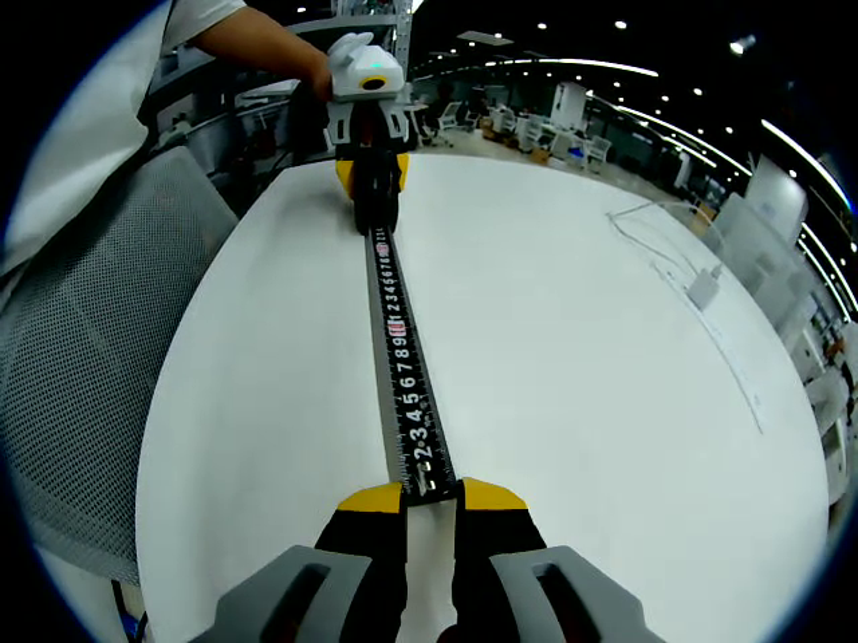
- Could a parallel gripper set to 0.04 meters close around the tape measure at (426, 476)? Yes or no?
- yes
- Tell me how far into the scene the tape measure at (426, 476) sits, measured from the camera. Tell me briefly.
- Depth: 0.118 meters.
